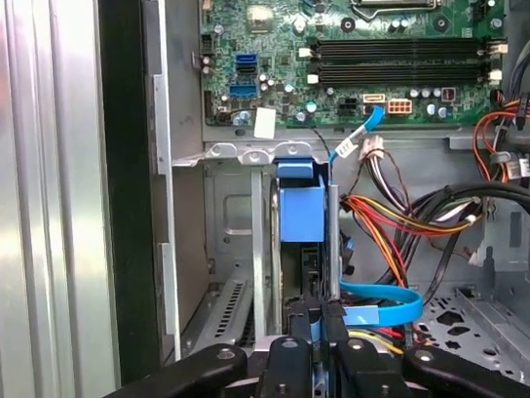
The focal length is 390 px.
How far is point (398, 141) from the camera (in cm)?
33.2
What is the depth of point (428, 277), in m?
0.34
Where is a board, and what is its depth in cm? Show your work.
Pixel: (282, 7)
Opposite edges: (201, 28), (503, 28)
Size in pixels = 503 - 201 = 302 px
Physical size ≈ 24.8 cm
Distance from the camera = focal length · physical size / size in pixels = 390 · 24.8 / 302 = 32.0 cm
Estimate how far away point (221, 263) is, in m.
0.35
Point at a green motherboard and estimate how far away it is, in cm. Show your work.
Pixel: (329, 24)
Opposite edges: (202, 28), (503, 28)
Size in pixels = 503 - 202 = 301 px
Physical size ≈ 24.7 cm
Distance from the camera = focal length · physical size / size in pixels = 390 · 24.7 / 301 = 32.0 cm
